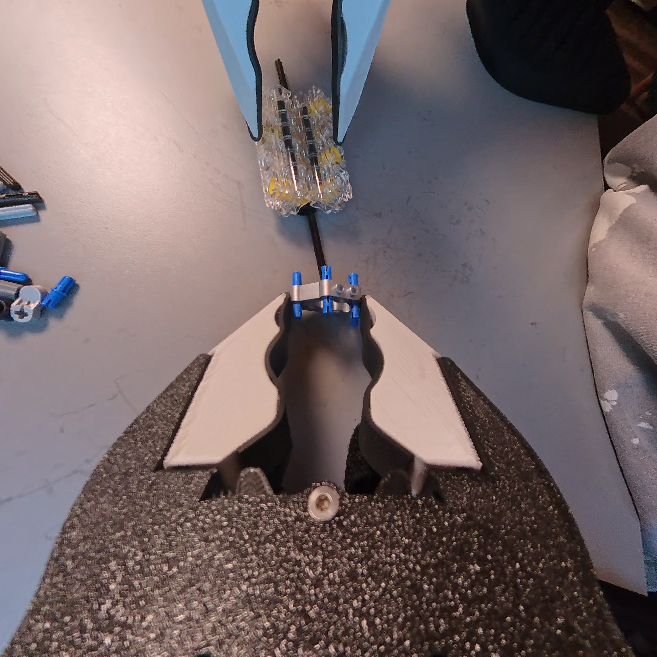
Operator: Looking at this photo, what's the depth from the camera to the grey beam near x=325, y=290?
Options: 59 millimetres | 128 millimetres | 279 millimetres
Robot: 128 millimetres
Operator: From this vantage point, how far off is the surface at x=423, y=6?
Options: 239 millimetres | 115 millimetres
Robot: 239 millimetres
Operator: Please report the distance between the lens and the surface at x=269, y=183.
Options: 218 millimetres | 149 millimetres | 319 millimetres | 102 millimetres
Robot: 149 millimetres
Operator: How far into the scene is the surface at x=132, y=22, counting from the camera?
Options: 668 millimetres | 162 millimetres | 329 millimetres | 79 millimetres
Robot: 162 millimetres
